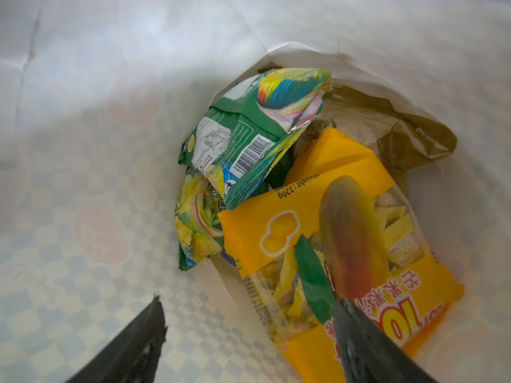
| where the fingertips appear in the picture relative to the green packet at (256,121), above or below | Below. |
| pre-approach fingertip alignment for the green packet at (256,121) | Right: 1cm and up: 6cm. |
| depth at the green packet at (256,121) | 17cm. |
